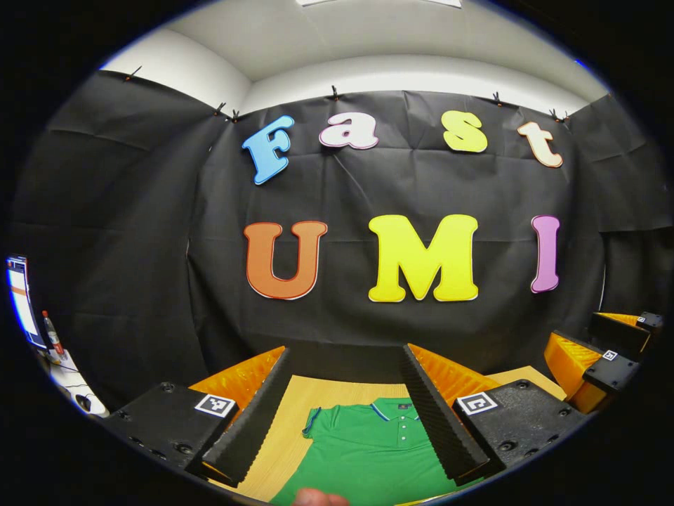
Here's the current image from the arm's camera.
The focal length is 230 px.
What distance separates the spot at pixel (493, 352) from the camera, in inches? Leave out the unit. 21
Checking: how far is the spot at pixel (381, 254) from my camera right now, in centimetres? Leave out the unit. 64
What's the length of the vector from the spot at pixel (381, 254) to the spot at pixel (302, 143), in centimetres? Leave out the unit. 55
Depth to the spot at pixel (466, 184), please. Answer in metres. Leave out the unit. 0.62
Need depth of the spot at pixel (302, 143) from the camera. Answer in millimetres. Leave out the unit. 747
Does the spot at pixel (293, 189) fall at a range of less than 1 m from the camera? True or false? True
